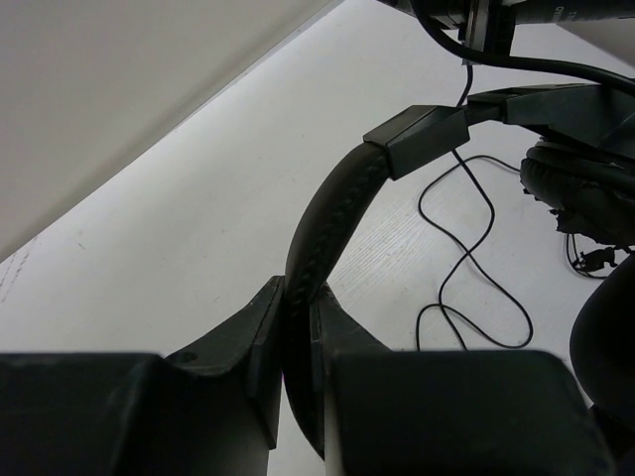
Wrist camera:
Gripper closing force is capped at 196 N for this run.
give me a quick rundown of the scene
A dark two-fingered gripper is at the curved band of a black headset. A thin black cable loops across the pale surface behind it, and a plain light panel fills the upper left.

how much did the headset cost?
Can't tell from the photo.

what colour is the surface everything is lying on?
It's white.

does point (141,204) sit further than 1.4m away from the lens
Return a boolean.
False

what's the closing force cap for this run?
196 N

Is point (342,44) in front of point (382,400), as seen from the camera? Return a boolean.
False

In this picture, how far from the camera is the earcup at (585,188)?
0.116m.

